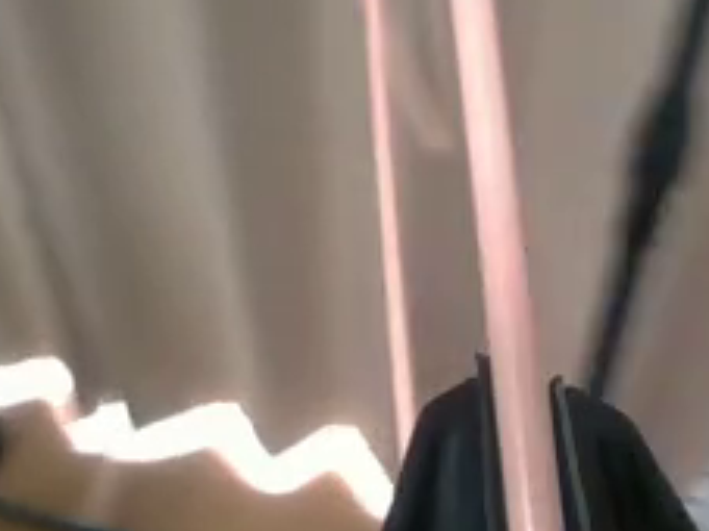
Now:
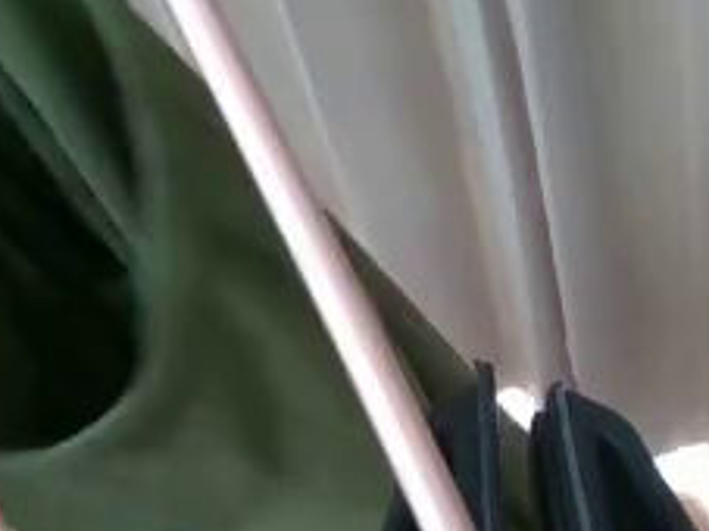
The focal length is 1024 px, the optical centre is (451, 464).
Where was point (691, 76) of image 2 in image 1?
[167, 38]
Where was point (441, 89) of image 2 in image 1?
out of view
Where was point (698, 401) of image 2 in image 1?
[217, 353]
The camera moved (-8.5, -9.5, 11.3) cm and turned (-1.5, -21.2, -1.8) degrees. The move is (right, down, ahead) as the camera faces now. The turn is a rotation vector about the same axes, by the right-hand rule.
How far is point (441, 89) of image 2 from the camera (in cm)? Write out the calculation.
Same point in image 1: out of view, so can't triangulate
Depth: about 86.3 cm
